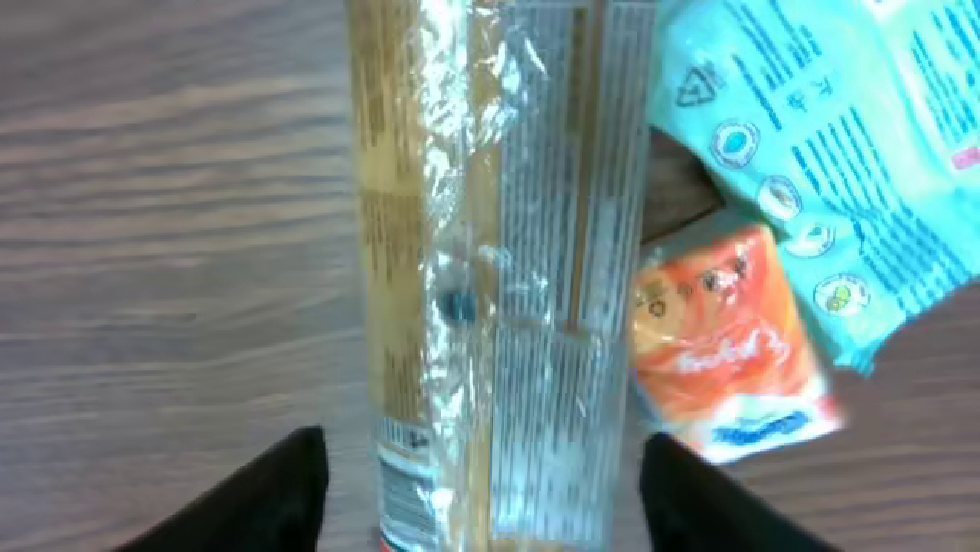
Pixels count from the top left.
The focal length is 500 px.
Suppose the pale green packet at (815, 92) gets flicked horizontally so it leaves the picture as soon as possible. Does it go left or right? right
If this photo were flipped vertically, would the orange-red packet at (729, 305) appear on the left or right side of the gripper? right
